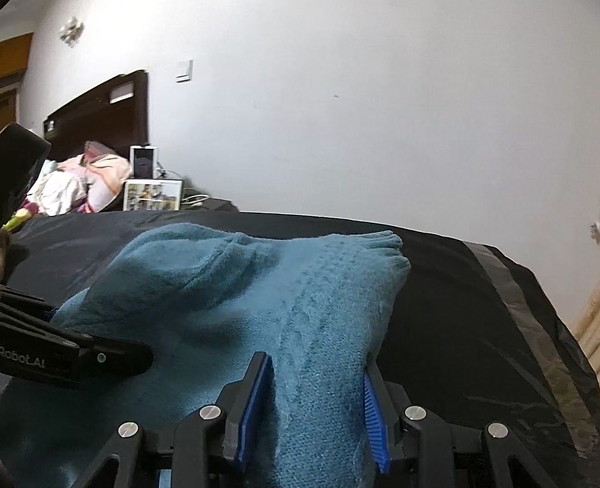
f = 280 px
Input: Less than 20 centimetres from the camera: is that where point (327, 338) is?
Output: yep
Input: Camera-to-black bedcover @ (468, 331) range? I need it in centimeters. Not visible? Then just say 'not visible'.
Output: Its depth is about 25.6 centimetres.
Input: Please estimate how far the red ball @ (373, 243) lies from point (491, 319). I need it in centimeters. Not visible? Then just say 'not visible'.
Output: not visible
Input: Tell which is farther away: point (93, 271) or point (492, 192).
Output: The more distant is point (492, 192).
